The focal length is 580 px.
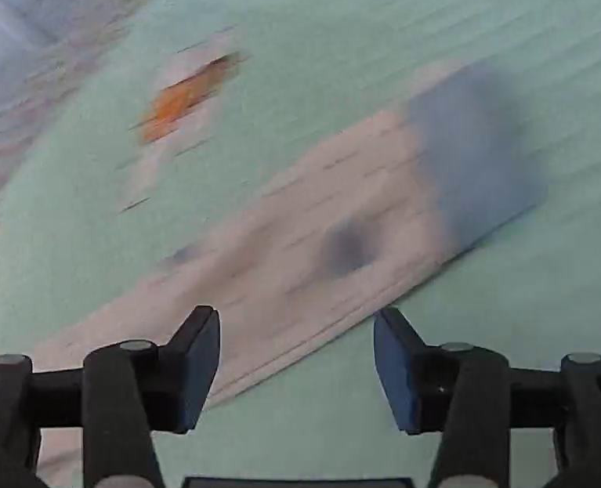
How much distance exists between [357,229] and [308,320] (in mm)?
37

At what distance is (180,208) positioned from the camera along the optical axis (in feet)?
1.059

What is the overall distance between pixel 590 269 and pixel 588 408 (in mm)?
78

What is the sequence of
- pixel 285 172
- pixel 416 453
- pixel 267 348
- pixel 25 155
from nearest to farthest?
pixel 416 453 → pixel 267 348 → pixel 285 172 → pixel 25 155

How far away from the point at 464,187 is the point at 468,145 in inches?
0.67

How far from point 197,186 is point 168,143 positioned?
82mm

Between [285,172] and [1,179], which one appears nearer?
[285,172]

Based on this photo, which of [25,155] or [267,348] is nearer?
[267,348]

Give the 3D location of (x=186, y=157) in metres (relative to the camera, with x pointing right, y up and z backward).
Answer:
(-0.071, 0.053, -0.357)

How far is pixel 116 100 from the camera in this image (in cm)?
55.7

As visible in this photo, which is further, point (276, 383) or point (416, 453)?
point (276, 383)

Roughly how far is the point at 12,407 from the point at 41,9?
242.4 centimetres

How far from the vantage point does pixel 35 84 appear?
1.083 m

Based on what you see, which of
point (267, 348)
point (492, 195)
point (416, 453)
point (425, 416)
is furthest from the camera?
point (267, 348)

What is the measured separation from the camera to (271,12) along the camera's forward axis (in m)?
0.383

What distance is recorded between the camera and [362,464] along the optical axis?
0.162 m

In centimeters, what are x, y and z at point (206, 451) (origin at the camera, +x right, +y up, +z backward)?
(-3.5, -7.9, -21.0)

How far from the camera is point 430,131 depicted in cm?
20.6

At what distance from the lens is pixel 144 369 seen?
0.330ft

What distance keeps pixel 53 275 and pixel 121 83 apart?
0.247 meters

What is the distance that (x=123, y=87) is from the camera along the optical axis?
22.09 inches

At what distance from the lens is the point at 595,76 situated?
0.552 ft

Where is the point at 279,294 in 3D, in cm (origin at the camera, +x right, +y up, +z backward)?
(-0.8, -1.9, -22.3)
